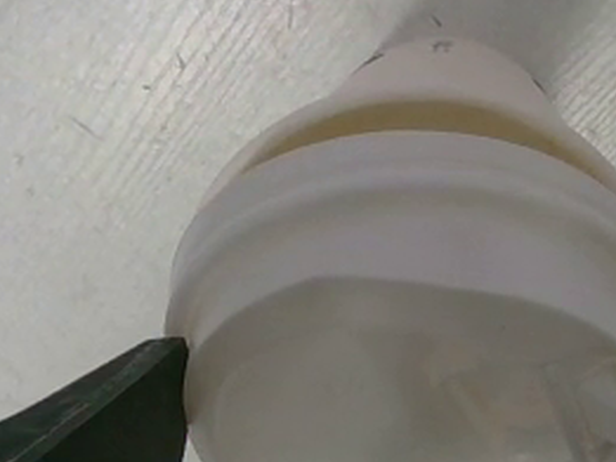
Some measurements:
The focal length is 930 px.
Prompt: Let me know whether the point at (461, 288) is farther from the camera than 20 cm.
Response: No

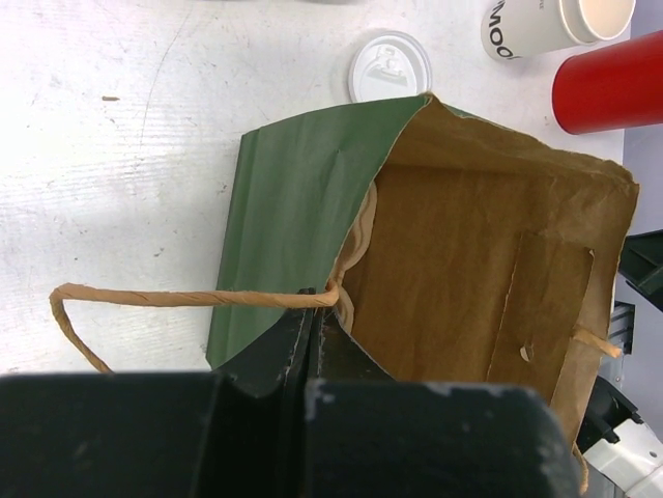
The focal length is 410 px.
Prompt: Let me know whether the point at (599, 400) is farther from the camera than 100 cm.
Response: No

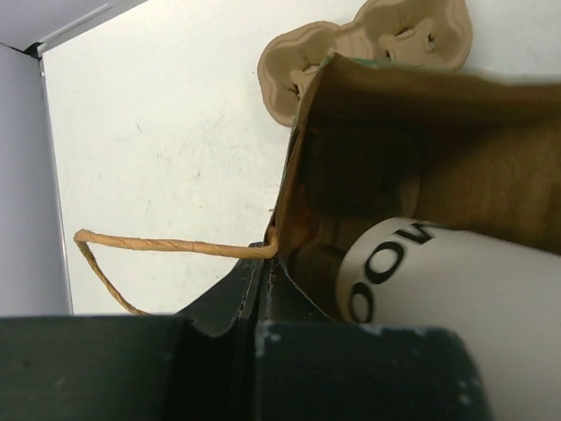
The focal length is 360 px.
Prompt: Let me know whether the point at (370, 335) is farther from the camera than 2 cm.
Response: Yes

